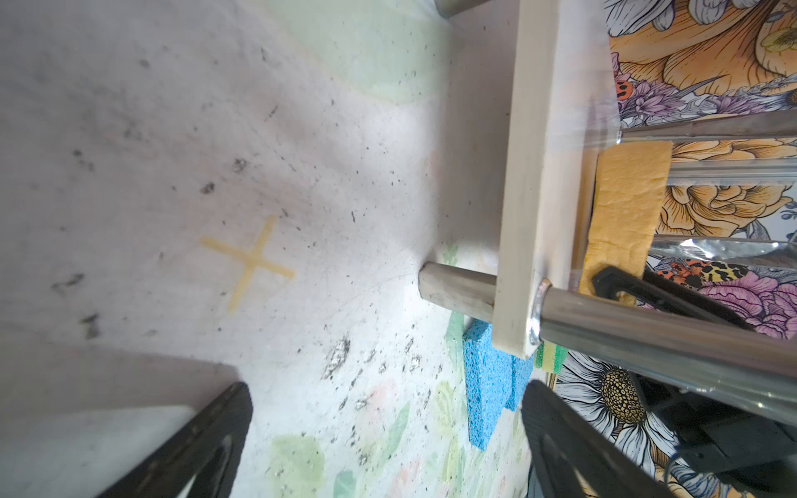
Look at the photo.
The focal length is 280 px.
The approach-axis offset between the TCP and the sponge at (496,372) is 4.8 inches.
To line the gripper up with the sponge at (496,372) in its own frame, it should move 4.1 inches to the right and 5.4 inches down.
